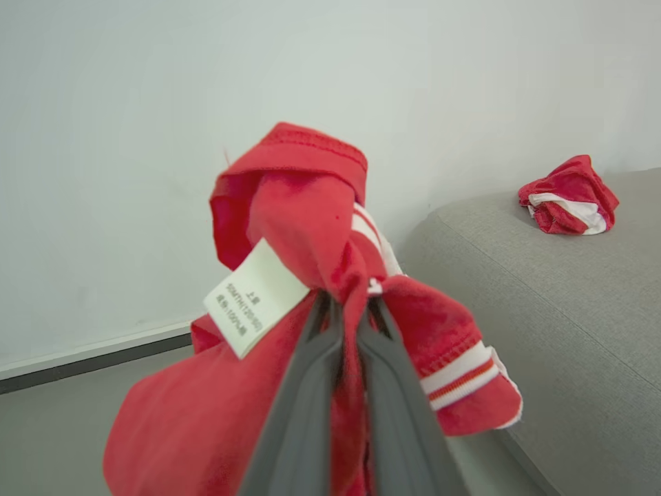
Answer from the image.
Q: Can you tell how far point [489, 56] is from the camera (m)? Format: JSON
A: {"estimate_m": 0.648}
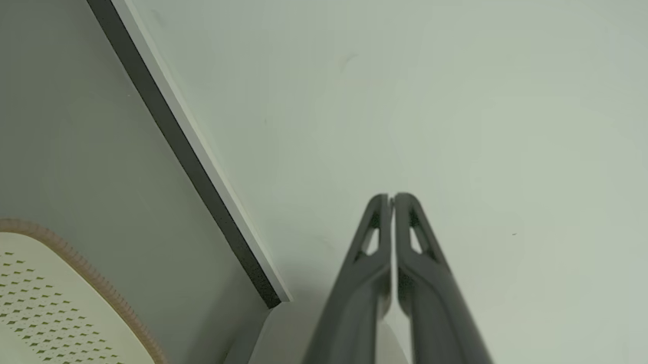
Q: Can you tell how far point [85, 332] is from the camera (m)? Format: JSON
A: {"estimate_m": 0.443}
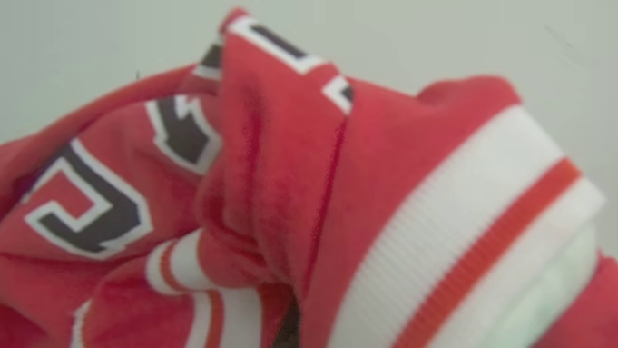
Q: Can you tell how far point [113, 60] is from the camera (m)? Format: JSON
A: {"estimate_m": 0.432}
